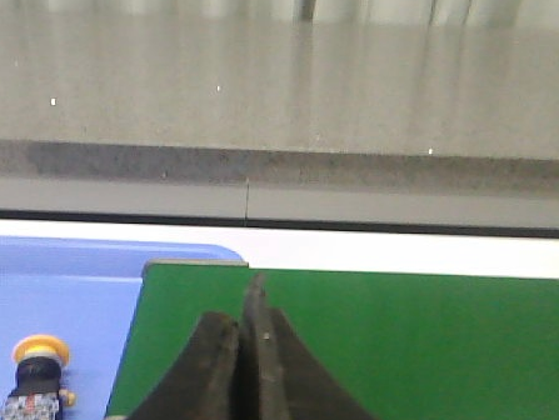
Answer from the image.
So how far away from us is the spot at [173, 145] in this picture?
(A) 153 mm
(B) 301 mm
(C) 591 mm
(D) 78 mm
C
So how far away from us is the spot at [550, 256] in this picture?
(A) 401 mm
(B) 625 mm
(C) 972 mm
B
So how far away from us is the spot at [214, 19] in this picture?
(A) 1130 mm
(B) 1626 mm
A
